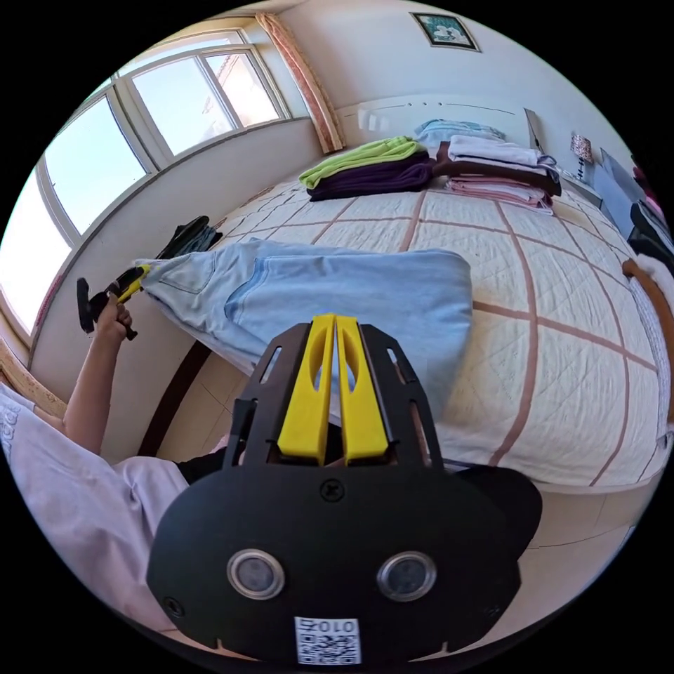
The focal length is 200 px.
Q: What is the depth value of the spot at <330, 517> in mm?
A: approx. 39 mm
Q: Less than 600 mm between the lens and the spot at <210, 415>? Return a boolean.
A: false
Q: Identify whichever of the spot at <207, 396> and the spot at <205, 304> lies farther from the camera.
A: the spot at <207, 396>
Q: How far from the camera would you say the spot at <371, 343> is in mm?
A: approx. 97 mm
